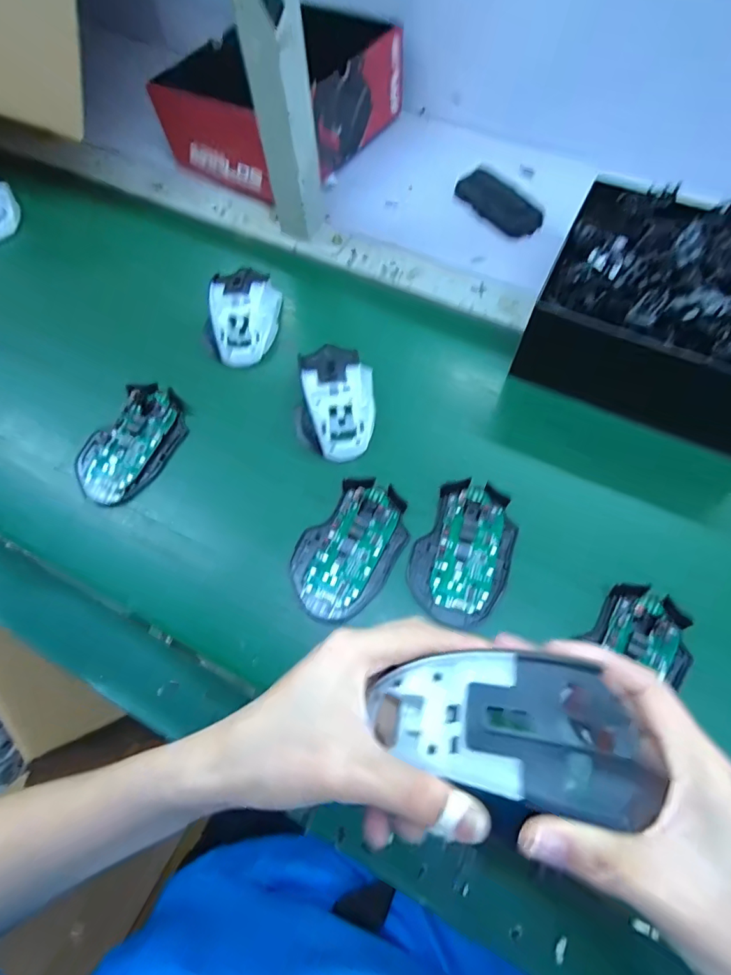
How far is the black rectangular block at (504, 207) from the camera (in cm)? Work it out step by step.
Edges: (464, 176), (535, 232)
Actual size ≈ 10.3 cm
Size in pixels = √((535 - 464)² + (232 - 176)²) = 90 px
Focal length ≈ 480 px
Distance from the camera = focal length · actual size / size in pixels = 480 · 10.3 / 90 = 54.9 cm
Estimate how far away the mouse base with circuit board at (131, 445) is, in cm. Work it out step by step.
Edges: (172, 390), (91, 501)
Actual size ≈ 12.3 cm
Size in pixels = √((172 - 91)² + (501 - 390)²) = 137 px
Distance from the camera = focal length · actual size / size in pixels = 480 · 12.3 / 137 = 43.1 cm
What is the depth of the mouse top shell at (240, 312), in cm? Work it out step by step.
Edges: (245, 268), (245, 368)
Actual size ≈ 9.9 cm
Size in pixels = 368 - 268 = 100 px
Distance from the camera = focal length · actual size / size in pixels = 480 · 9.9 / 100 = 47.5 cm
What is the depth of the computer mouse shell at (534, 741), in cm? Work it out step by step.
Edges: (378, 741), (645, 741)
Actual size ≈ 10.9 cm
Size in pixels = 645 - 378 = 267 px
Distance from the camera = focal length · actual size / size in pixels = 480 · 10.9 / 267 = 19.6 cm
